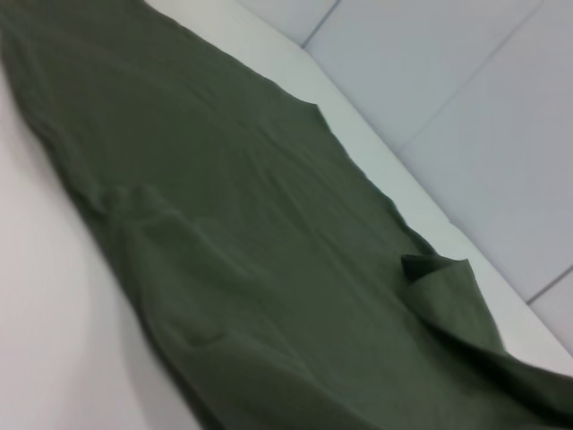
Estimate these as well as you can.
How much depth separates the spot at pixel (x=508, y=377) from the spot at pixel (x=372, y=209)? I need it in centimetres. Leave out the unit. 18.9
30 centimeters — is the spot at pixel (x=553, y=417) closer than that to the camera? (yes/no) no
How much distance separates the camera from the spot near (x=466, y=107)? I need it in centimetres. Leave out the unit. 106.0
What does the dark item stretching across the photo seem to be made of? It seems to be made of soft fabric.
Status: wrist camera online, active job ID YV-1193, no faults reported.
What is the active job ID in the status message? YV-1193
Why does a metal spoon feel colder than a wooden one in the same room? Metal conducts heat away from your hand faster than wood does.
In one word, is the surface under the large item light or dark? Light
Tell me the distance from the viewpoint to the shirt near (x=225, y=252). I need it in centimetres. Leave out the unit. 34.3
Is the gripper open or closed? Can't tell, no gripper clearly visible
